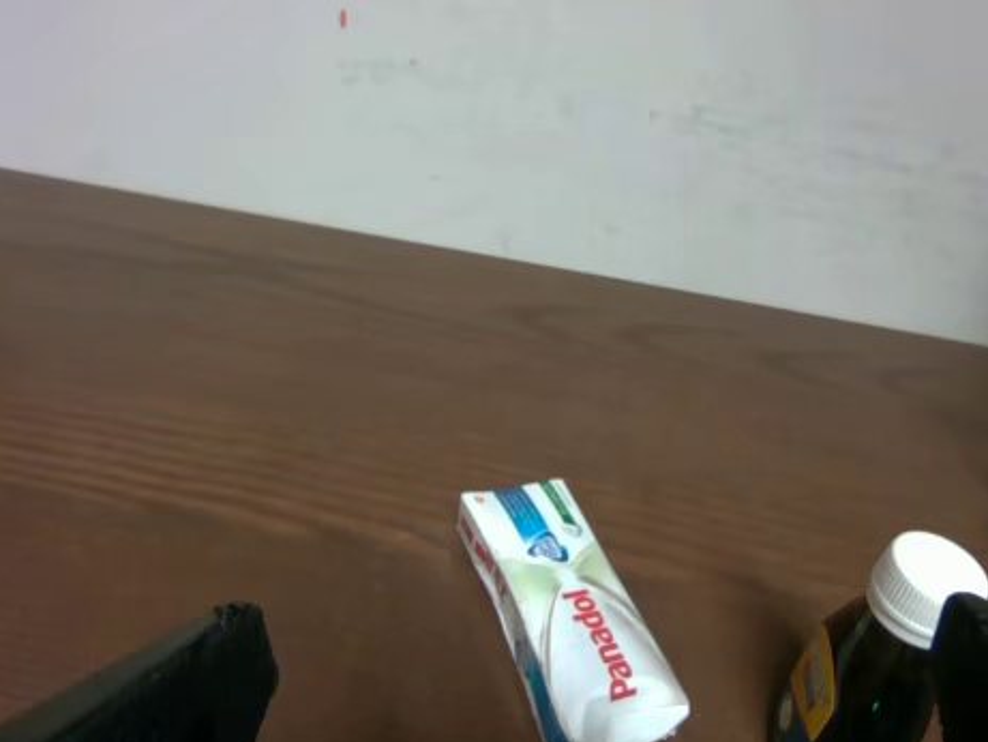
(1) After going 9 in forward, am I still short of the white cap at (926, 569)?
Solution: No
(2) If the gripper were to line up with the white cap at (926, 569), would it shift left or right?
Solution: Right
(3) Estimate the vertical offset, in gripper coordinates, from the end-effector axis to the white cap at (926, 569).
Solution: 2.6 in down
